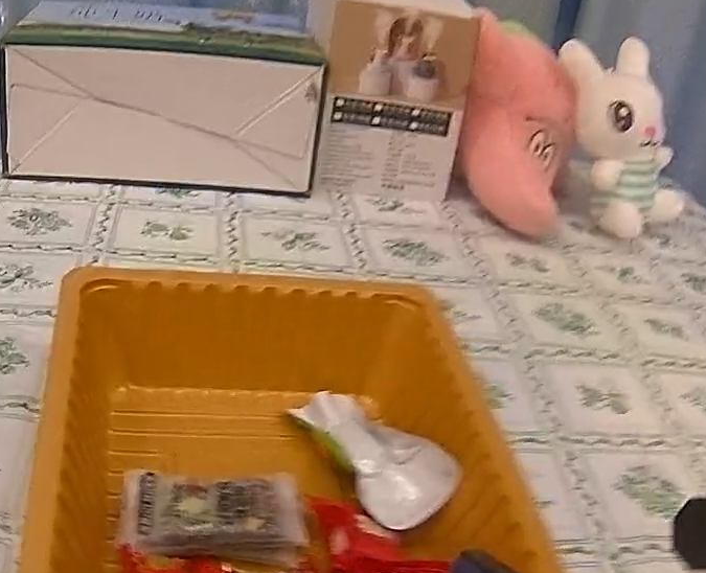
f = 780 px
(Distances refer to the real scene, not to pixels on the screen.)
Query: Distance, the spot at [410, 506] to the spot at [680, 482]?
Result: 21.1 cm.
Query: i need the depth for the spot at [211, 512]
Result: 34.3 cm.
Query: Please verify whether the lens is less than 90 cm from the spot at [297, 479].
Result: Yes.
